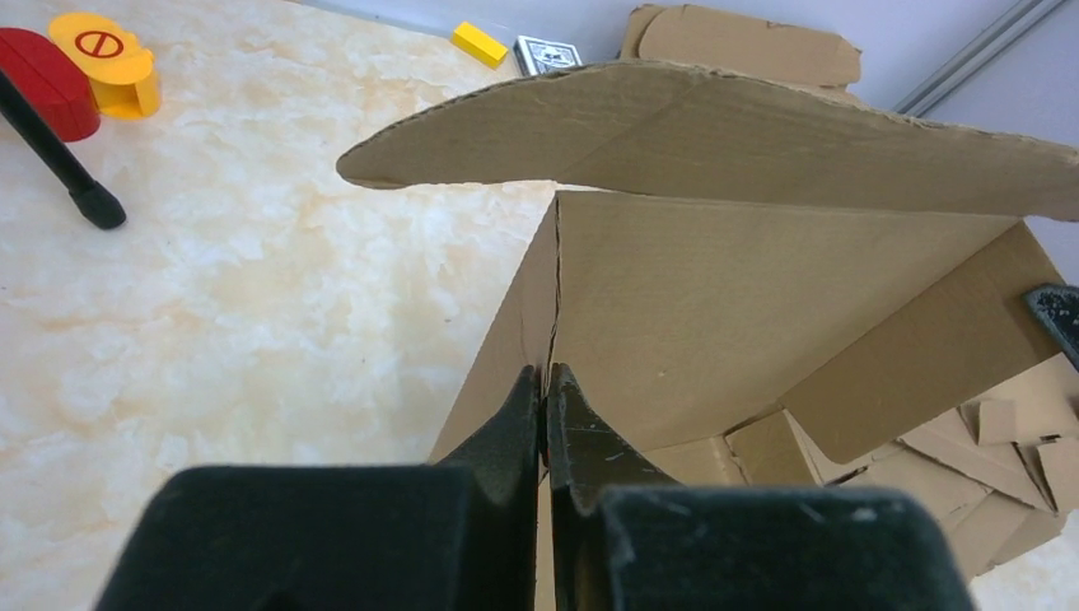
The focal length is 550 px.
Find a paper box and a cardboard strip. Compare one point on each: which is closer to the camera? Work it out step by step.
Paper box: pixel (799, 260), depth ~ 21.3 cm
Cardboard strip: pixel (961, 340), depth ~ 27.4 cm
Compare the depths: 21.3 < 27.4
Closer to the camera: paper box
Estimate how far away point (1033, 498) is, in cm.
49.0
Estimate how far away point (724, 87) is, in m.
0.111
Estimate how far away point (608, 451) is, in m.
0.087
